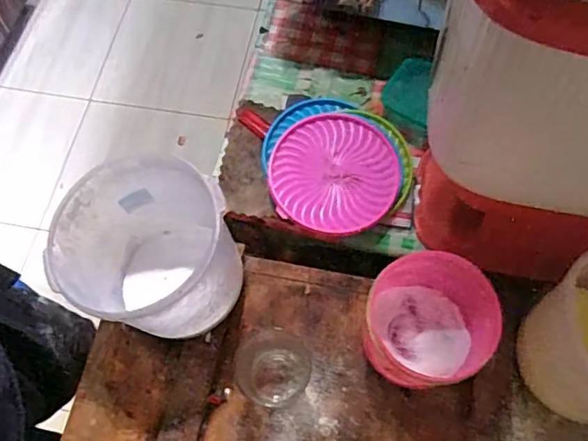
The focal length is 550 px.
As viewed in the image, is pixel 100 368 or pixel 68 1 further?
pixel 68 1

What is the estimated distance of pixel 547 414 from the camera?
58.3cm

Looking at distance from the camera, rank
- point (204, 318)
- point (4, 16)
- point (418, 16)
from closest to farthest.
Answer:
point (204, 318) → point (418, 16) → point (4, 16)

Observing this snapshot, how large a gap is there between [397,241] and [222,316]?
0.767 ft

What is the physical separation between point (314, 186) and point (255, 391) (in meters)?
0.251

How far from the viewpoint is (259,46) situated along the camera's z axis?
0.789 meters

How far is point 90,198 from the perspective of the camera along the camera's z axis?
1.804ft

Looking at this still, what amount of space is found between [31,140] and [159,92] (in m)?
0.408

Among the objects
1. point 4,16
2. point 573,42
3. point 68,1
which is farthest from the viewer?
point 68,1

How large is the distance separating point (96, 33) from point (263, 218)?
134.9 cm

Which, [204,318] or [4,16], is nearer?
[204,318]

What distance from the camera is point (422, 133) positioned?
718mm

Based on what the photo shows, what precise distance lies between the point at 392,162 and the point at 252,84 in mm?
231

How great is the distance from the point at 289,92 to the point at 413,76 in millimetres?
170

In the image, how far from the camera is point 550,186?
1.708 feet

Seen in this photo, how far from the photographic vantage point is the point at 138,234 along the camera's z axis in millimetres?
648

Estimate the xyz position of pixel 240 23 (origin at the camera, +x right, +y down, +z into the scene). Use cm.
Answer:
(-16.2, -59.6, 166.5)

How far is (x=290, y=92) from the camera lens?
76.3 cm

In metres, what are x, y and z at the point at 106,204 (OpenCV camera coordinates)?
(-0.195, -0.017, 0.571)

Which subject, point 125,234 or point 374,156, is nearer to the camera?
point 125,234

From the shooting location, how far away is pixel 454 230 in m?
0.671

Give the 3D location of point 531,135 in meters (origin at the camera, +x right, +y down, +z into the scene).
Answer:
(0.216, -0.078, 0.500)

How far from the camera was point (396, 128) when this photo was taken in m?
0.720
